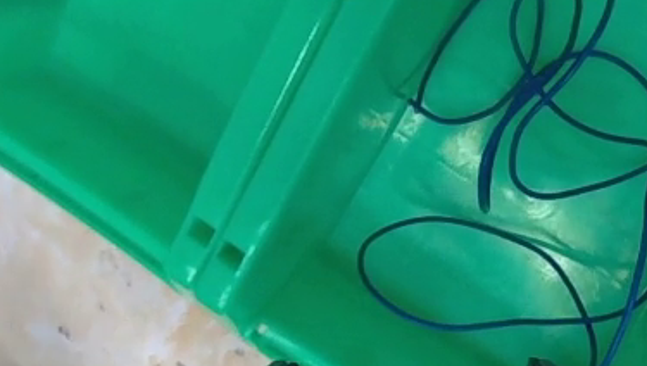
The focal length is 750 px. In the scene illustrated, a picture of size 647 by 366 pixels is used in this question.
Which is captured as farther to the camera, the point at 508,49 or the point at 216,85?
the point at 216,85

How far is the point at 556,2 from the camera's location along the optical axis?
0.717ft

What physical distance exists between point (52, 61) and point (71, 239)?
0.234 ft

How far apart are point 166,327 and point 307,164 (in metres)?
0.156

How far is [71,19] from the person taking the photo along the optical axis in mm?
284

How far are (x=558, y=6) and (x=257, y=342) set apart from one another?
0.138 meters

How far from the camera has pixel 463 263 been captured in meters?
0.250

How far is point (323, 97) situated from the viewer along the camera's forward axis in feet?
0.566

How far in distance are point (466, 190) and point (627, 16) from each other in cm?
7.2

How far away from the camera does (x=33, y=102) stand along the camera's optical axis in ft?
0.900

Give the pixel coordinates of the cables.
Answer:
(546, 142)

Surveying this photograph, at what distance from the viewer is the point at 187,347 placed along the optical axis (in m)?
0.309

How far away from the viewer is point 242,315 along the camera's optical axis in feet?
0.708

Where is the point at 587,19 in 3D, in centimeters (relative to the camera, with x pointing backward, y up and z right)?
(-21.7, 4.8, 7.8)

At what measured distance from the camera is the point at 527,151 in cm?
23.3

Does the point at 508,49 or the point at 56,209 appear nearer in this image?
the point at 508,49

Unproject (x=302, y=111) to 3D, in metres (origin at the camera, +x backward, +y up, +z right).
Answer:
(-0.175, 0.016, -0.004)

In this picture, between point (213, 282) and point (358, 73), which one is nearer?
point (358, 73)
